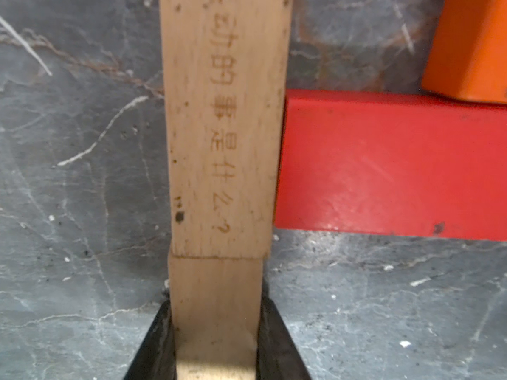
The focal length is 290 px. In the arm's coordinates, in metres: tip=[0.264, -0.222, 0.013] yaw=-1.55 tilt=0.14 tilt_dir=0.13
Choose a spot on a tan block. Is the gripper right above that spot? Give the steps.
Tan block: at (215, 300)
Spot straight below the gripper: (218, 322)
Error right in the image ~ -0.001 m
Error up in the image ~ 0.021 m
Image right, in the arm's axes = (cos(yaw), sin(yaw)) = (cos(-1.55), sin(-1.55)) = (0.021, -1.000)
Image up, in the arm's axes = (-sin(yaw), cos(yaw)) = (1.000, 0.021)
Move = error right * image right + error up * image up = -0.001 * (0.021, -1.000) + 0.021 * (1.000, 0.021) = (0.021, 0.001) m
New position = tip + move = (0.264, -0.222) + (0.021, 0.001) = (0.285, -0.221) m
Distance to move = sqrt(0.021**2 + 0.001**2) = 0.021 m
Lined up (within 0.02 m)? 0.021 >= 0.02, so no
